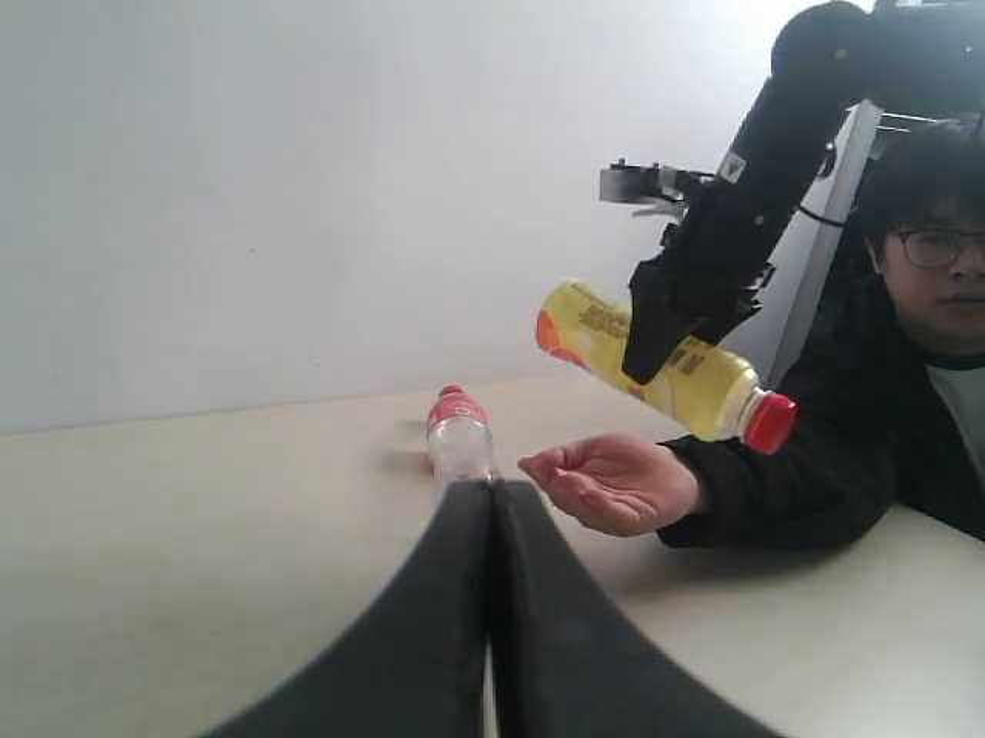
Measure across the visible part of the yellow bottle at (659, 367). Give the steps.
Physical size ≈ 17.8 cm
Endpoints: (542, 309), (789, 432)
Apparent size = √((789 - 542)² + (432 - 309)²) = 276 px
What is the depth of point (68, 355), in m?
0.681
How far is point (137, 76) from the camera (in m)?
0.639
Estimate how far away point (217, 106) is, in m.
0.685
